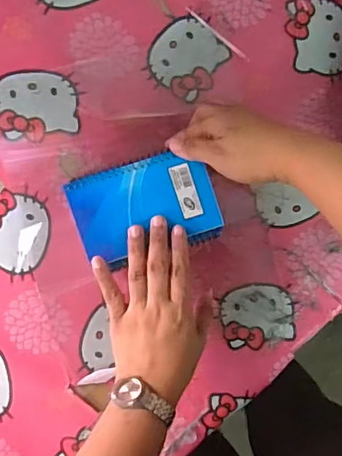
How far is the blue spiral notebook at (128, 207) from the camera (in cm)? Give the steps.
Opposite edges: (76, 228), (213, 185)
Physical size ≈ 13.6 cm
Size in the image = √((213 − 76)² + (228 − 185)²) = 144 px
Focal length ≈ 500 px
Depth = focal length × physical size / size in the image = 500 × 13.6 / 144 = 47.2 cm
